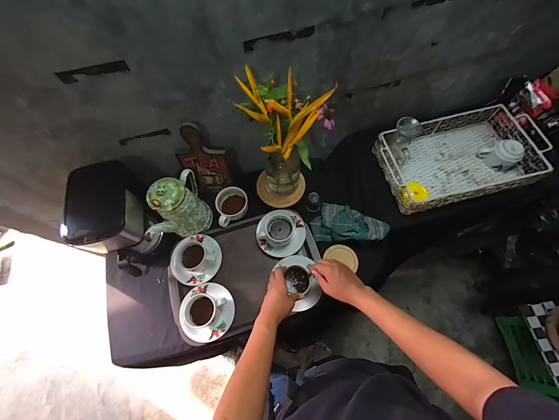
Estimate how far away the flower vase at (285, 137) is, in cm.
62.7
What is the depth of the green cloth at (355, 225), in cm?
74.9
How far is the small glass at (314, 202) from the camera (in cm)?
77.2
